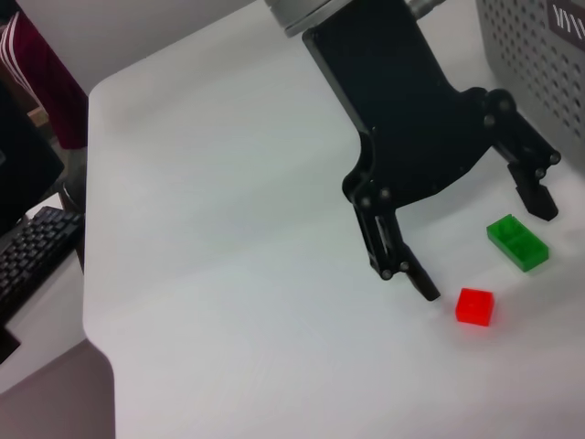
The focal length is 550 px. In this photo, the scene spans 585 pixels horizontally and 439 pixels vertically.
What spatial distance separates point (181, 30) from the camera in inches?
28.20

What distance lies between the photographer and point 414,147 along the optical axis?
22.4 cm

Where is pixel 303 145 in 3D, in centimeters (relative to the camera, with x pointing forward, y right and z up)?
(43.8, 0.4, 6.0)

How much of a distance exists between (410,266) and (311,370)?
0.09 m

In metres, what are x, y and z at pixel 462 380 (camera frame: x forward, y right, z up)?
(0.270, 0.080, -0.076)

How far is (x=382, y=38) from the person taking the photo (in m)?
0.20

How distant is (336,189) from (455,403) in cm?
17.3

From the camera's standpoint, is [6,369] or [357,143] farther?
[6,369]

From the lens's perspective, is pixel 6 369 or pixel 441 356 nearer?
pixel 441 356

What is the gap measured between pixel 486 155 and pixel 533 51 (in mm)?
73

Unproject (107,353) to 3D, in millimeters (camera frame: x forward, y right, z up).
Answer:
(368, -126, -87)

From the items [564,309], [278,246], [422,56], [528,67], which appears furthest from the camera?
[278,246]

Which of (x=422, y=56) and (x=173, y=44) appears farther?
(x=173, y=44)

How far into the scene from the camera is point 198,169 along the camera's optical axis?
1.539ft

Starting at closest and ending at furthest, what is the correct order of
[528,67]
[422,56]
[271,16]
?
[422,56]
[528,67]
[271,16]

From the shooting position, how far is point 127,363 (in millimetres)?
355

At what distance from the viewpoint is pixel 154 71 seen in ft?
2.06

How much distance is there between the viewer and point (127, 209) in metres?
0.47

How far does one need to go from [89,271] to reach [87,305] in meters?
0.04

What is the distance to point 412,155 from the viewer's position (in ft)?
0.74

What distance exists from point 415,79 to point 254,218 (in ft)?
0.69

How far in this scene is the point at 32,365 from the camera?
2.238ft

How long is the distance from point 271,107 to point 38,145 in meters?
0.41
